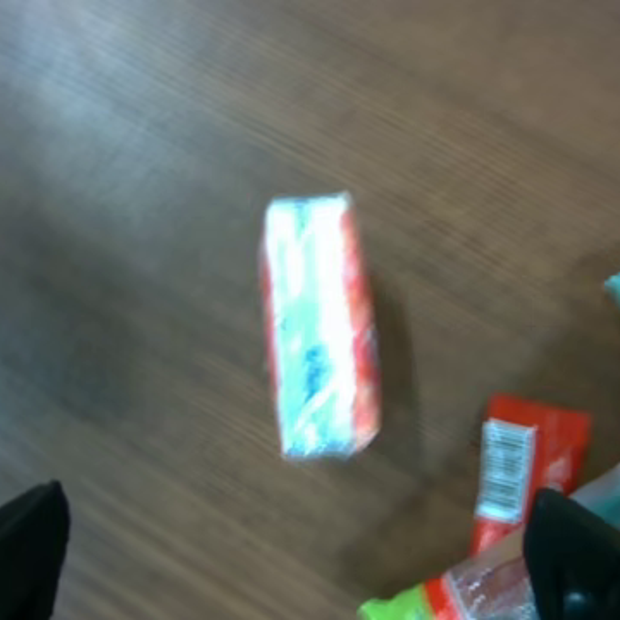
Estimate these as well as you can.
(1) Can you confirm the jaws are lined up with the packet seen at (x=322, y=350) to within 0.019 meters?
A) Yes B) No
Solution: A
(2) How far left or right of the fingertips is the red stick pack seen at (x=533, y=433)?
A) 0.08 meters right B) 0.08 meters left
Solution: A
(3) Would moving the gripper 0.027 meters in its pointing direction leave it still before the packet seen at (x=322, y=350)?
A) Yes B) No
Solution: A
(4) Along the gripper's pointing direction, would the red stick pack seen at (x=533, y=433) lie beyond a 0.07 meters advance?
A) Yes B) No
Solution: A
